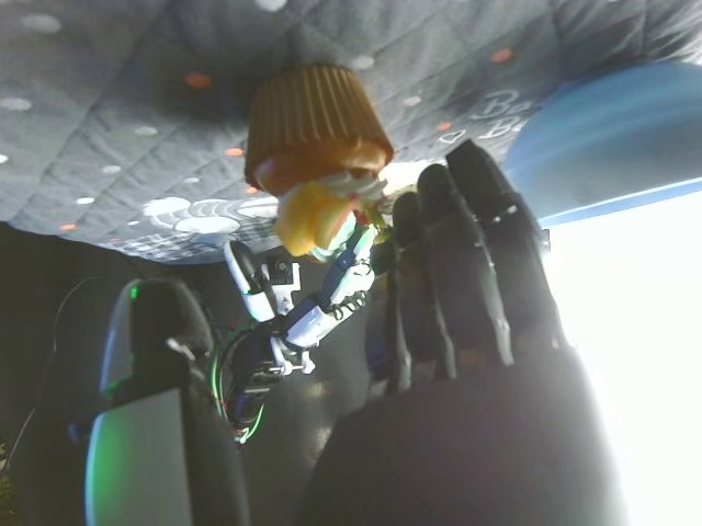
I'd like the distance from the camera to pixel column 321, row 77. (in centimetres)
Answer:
roughly 12.2cm
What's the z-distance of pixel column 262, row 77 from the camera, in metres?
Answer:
roughly 0.128m
